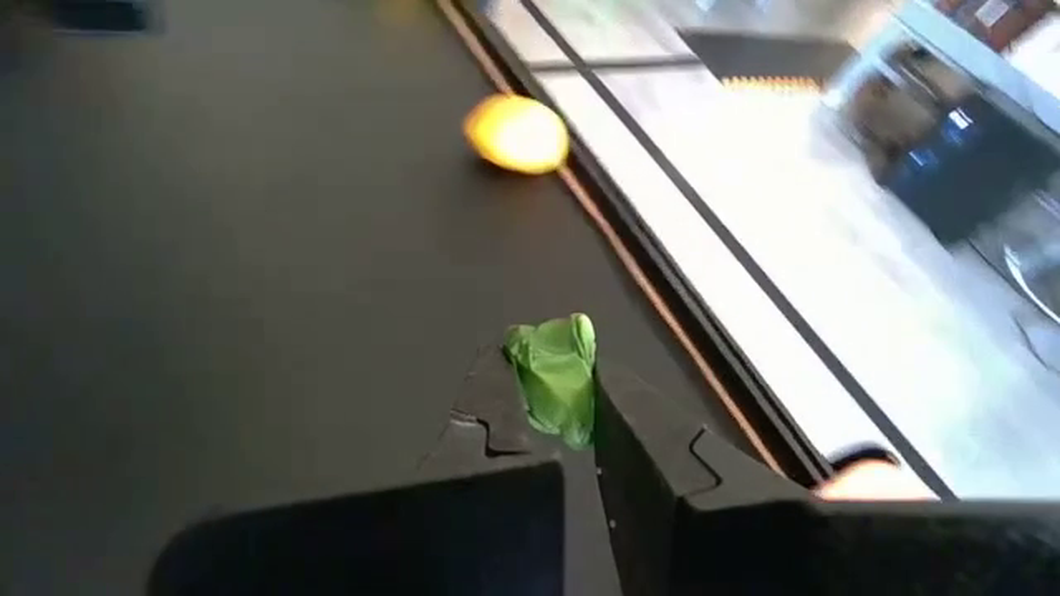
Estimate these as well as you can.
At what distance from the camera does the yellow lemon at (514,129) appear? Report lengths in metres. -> 0.430
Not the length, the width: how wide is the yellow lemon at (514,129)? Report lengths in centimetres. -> 6.0
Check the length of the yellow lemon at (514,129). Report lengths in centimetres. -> 8.4
